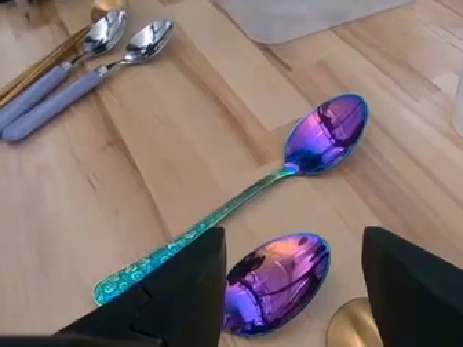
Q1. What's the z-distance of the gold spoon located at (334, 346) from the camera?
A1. 213 mm

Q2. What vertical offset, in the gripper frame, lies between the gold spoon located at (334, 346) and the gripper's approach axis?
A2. Down: 100 mm

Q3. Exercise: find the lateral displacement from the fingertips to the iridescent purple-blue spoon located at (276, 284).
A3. Left: 2 mm

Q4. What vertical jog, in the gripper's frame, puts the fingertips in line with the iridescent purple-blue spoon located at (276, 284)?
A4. Down: 75 mm

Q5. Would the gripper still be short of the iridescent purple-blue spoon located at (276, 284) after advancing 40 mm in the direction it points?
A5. Yes

